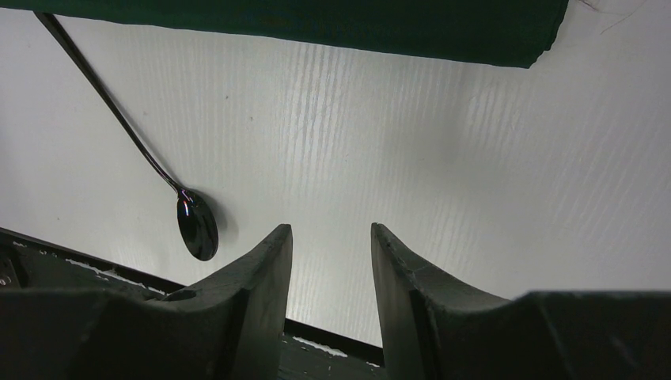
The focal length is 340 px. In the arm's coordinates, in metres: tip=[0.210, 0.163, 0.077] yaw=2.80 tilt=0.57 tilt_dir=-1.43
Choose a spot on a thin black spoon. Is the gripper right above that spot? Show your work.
Thin black spoon: pixel (196, 222)
Spot straight below the gripper: (364, 176)
Offset right in the image ≈ -0.122 m
Offset up in the image ≈ -0.042 m
Image right, in the arm's axes = (cos(yaw), sin(yaw)) = (cos(2.80), sin(2.80)) = (-0.942, 0.335)
Image up, in the arm's axes = (-sin(yaw), cos(yaw)) = (-0.335, -0.942)
Move = offset right * image right + offset up * image up = -0.122 * (-0.942, 0.335) + (-0.042) * (-0.335, -0.942) = (0.129, -0.001) m
Goal = tip + move = (0.210, 0.163) + (0.129, -0.001) = (0.339, 0.162) m
Distance to move = sqrt(0.129^2 + (-0.001)^2) = 0.129 m
Lined up (within 0.02 m)? 0.129 >= 0.02, so no
